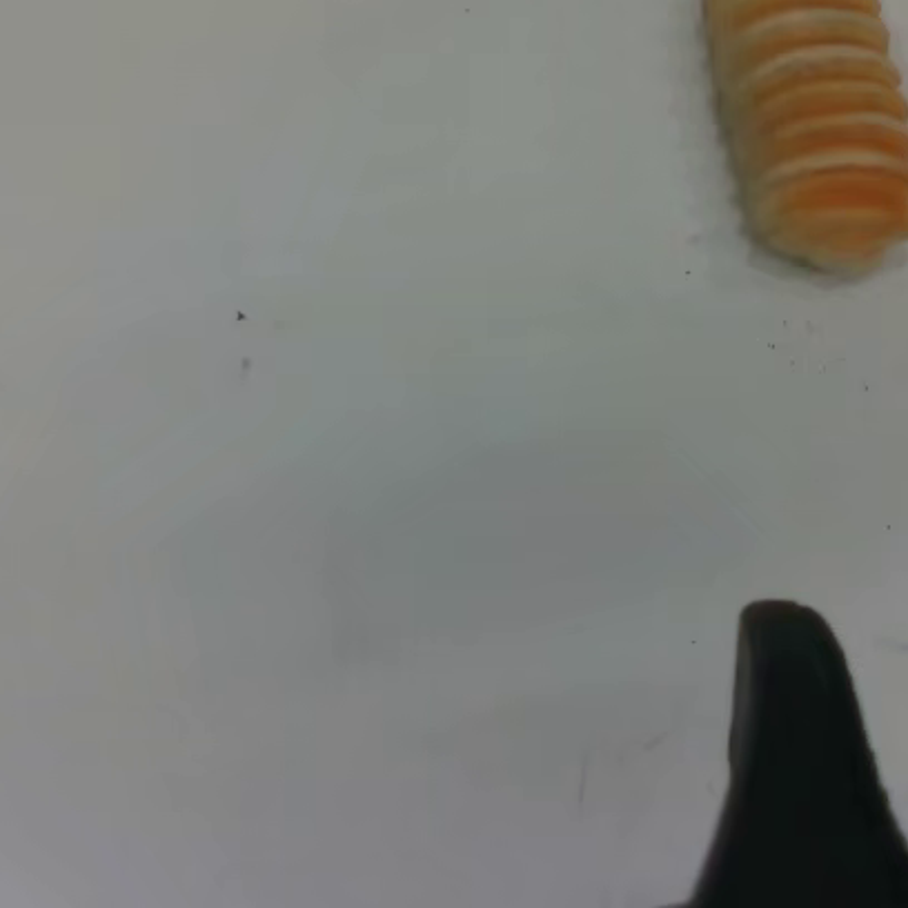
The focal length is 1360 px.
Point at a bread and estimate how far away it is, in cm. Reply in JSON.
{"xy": [815, 112], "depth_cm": 47.4}
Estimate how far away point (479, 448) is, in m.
0.466
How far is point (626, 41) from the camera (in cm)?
54.6
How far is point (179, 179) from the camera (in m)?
0.528
